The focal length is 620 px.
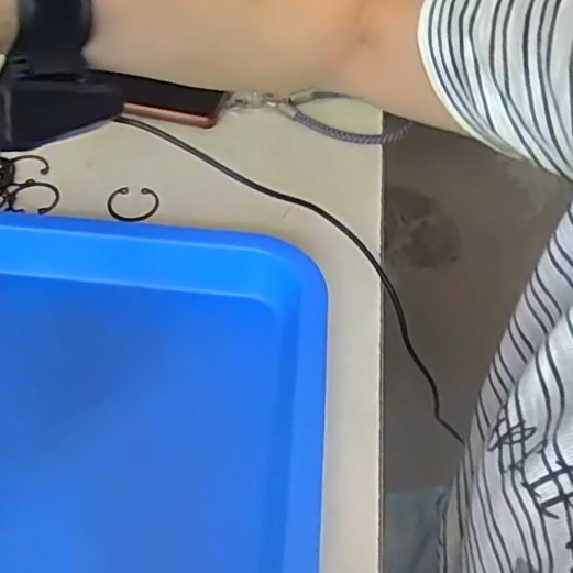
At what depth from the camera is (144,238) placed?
1.226 ft

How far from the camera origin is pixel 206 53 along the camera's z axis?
35.2cm

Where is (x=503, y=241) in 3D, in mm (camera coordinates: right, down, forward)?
(519, -107, 1587)

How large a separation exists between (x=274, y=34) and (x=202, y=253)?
0.425 ft

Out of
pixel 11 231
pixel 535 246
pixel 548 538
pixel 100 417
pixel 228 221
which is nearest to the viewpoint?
pixel 548 538

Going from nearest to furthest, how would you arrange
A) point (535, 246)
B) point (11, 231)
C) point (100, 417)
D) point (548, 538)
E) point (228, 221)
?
point (548, 538), point (100, 417), point (11, 231), point (228, 221), point (535, 246)

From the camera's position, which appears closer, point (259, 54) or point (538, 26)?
point (538, 26)

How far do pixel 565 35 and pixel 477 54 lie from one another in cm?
3.9

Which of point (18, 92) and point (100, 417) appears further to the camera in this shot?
point (100, 417)

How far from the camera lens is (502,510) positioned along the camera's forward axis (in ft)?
0.855

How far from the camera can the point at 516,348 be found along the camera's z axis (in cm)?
32.2

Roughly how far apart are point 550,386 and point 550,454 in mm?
29

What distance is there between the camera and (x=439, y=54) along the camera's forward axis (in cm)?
31.8

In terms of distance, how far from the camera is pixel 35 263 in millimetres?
380

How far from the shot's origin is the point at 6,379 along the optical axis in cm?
33.8

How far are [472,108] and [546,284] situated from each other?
9.2 cm

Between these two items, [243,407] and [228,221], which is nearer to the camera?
[243,407]

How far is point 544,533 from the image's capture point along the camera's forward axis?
0.780ft

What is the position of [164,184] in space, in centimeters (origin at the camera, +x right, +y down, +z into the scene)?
(-9.1, -7.5, 45.4)

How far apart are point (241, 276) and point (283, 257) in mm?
29

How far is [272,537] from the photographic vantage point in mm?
298

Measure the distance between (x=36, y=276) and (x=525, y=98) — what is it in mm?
289

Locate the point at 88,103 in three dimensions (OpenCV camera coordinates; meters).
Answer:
(-0.103, -0.094, 0.316)
